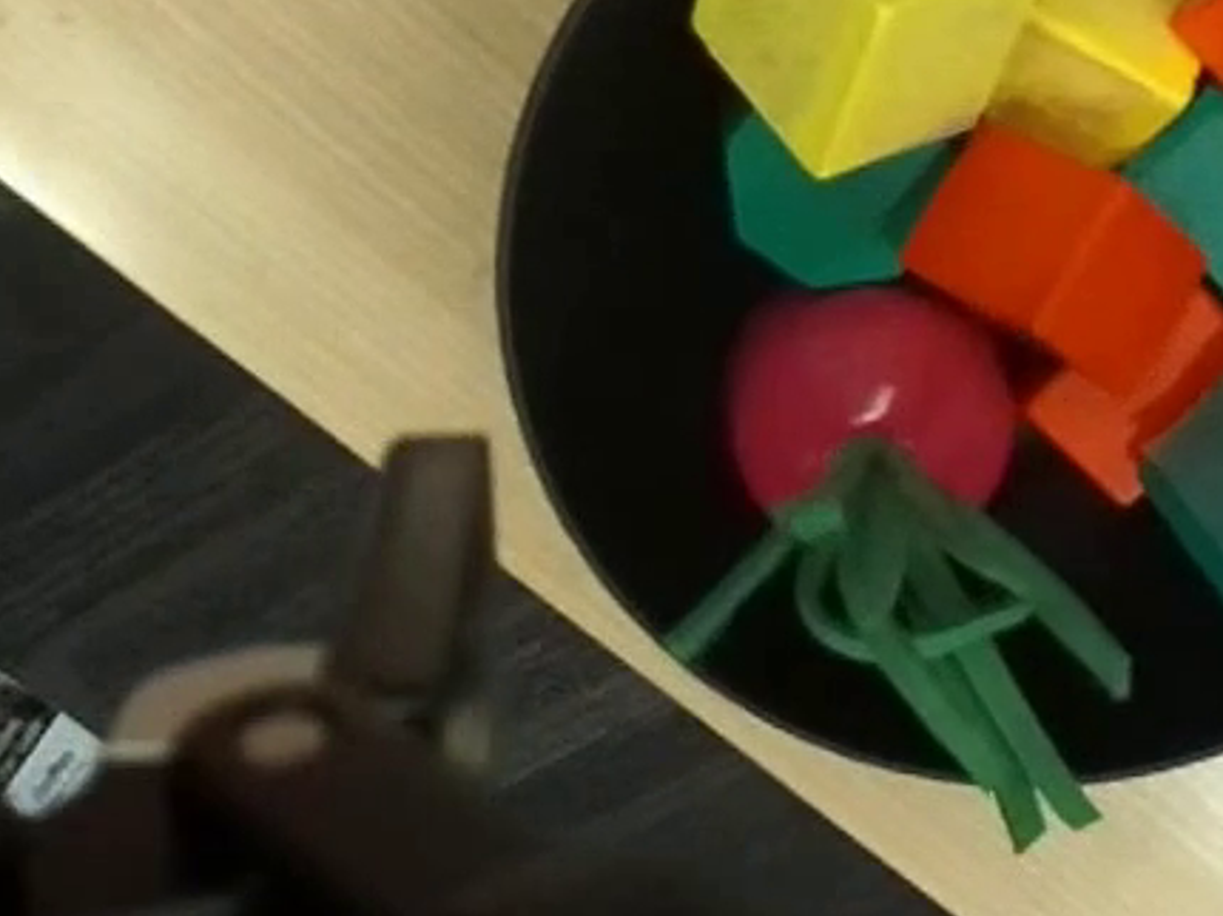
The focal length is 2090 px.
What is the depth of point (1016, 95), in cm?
34.3
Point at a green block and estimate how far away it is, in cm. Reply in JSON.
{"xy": [1218, 174], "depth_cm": 34.2}
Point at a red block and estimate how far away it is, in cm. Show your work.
Pixel: (1053, 254)
Endpoints: (943, 182), (1177, 323)
Size in the image = √((1177 - 943)² + (323 - 182)²) = 273 px
Real size ≈ 4.5 cm
Depth = focal length × real size / size in the image = 2090 × 4.5 / 273 = 34.5 cm
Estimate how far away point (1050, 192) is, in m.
0.341
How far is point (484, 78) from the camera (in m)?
0.397
